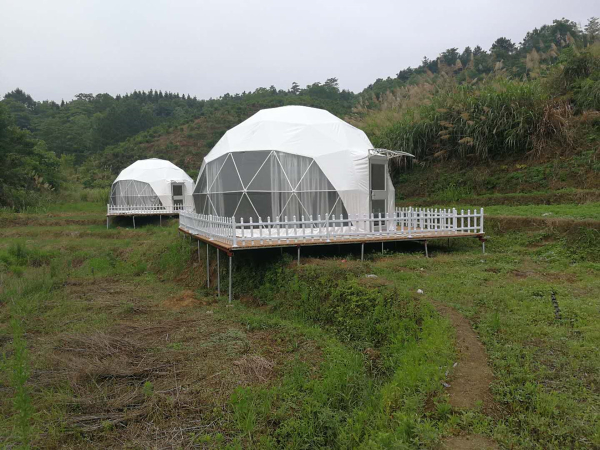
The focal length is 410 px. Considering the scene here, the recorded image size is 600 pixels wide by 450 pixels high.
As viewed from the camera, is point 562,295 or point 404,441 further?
point 562,295

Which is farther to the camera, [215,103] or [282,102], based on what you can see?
[215,103]

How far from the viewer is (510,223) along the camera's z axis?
1169 centimetres

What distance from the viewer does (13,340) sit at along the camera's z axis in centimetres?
701

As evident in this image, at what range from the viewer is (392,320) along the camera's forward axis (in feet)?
21.8

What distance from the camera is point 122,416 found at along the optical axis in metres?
4.70

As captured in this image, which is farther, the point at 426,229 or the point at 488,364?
the point at 426,229

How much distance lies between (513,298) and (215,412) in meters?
4.97

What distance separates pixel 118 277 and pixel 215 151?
5.35 metres

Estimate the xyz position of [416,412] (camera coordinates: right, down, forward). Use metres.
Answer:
(1.11, 1.79, 3.93)

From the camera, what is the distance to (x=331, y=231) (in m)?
12.1

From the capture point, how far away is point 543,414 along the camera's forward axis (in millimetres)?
3652

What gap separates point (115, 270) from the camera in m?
14.6

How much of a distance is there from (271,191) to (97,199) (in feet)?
84.2

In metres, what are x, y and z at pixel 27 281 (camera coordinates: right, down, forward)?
(-7.46, 1.55, 11.23)

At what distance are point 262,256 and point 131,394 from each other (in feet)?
19.9

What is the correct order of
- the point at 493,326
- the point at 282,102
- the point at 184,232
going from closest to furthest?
the point at 493,326, the point at 184,232, the point at 282,102

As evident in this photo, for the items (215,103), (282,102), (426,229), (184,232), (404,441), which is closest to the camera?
(404,441)

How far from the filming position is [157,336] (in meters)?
7.32

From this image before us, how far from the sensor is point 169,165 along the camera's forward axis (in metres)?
29.4

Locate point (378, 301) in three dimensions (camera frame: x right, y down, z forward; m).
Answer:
(1.36, 1.33, 7.12)

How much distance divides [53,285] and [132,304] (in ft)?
11.4

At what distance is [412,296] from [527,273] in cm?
314
